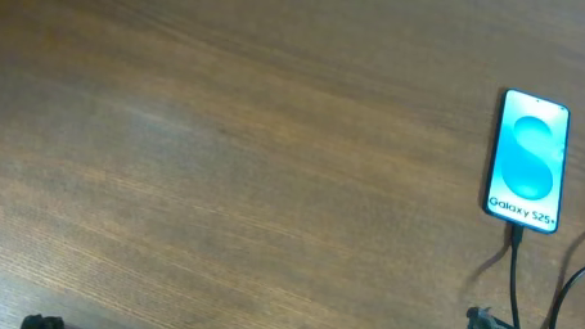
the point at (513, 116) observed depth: 477 millimeters
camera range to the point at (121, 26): 460 millimeters
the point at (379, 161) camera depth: 440 millimeters
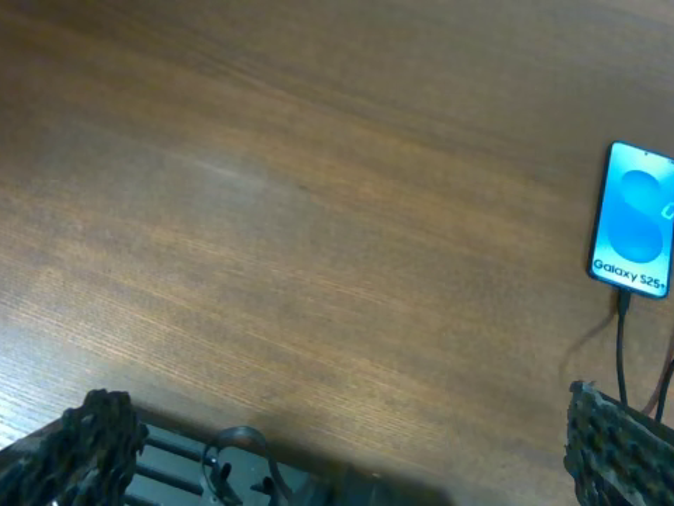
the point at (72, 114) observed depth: 440 millimeters
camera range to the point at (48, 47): 464 millimeters
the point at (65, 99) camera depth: 445 millimeters
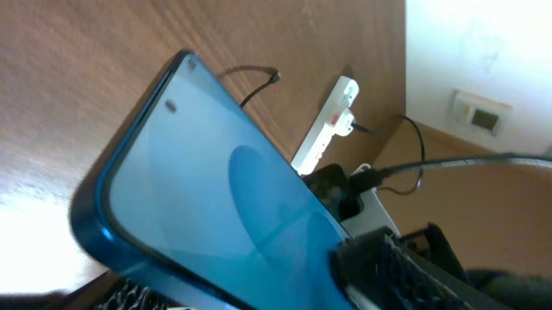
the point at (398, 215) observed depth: 827 millimeters
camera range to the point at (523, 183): 743 millimeters
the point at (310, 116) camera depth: 534 millimeters
